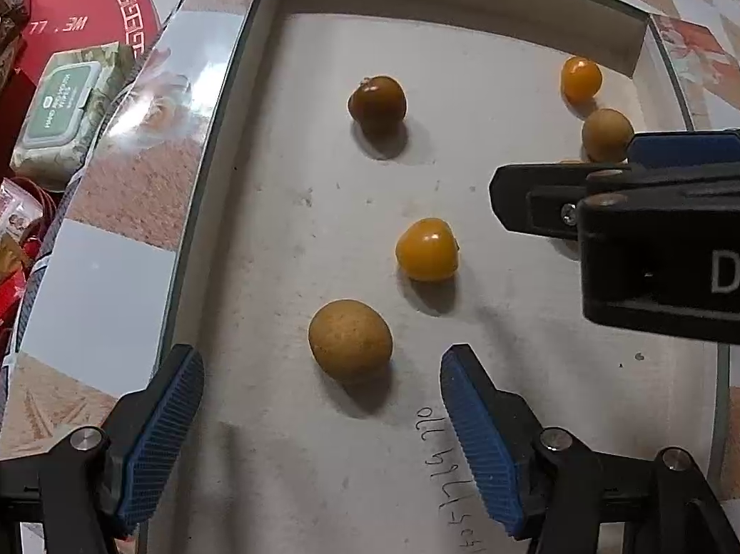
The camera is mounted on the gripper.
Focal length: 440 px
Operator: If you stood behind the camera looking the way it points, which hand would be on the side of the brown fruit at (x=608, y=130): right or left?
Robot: right
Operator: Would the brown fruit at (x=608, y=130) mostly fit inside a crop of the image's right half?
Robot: yes
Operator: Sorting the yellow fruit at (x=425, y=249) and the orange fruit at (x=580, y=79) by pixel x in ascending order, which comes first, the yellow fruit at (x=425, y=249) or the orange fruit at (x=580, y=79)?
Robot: the yellow fruit
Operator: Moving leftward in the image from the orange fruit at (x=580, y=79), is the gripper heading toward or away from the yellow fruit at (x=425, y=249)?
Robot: toward
